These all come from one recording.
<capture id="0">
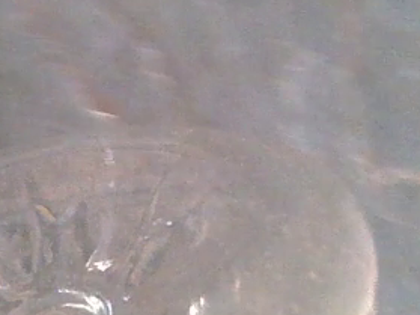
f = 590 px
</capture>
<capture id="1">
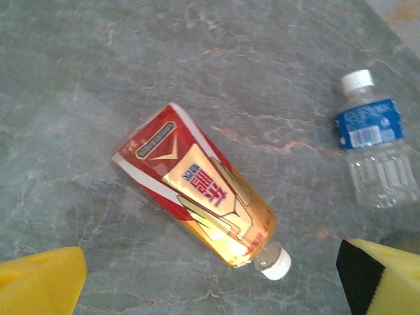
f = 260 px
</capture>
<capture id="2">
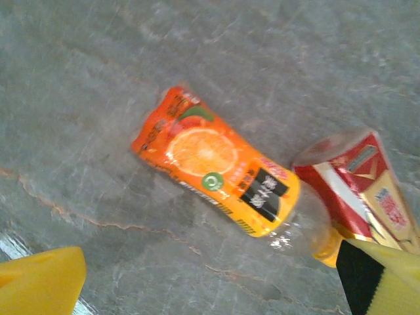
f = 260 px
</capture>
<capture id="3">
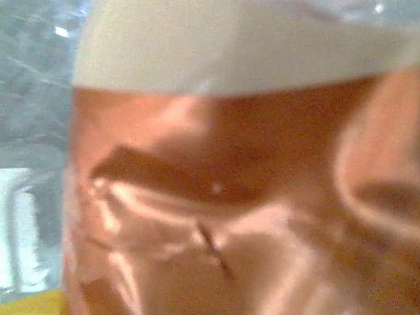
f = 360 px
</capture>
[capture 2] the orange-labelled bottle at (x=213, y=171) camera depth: 18 centimetres
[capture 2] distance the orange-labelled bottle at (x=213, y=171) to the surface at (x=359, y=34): 26 centimetres
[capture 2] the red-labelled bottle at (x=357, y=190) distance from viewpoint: 21 centimetres
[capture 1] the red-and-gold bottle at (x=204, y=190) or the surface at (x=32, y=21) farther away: the surface at (x=32, y=21)
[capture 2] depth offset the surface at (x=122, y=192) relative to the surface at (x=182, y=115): 5 centimetres
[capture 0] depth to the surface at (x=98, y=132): 17 centimetres
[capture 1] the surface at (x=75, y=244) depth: 22 centimetres
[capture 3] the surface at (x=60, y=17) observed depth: 16 centimetres
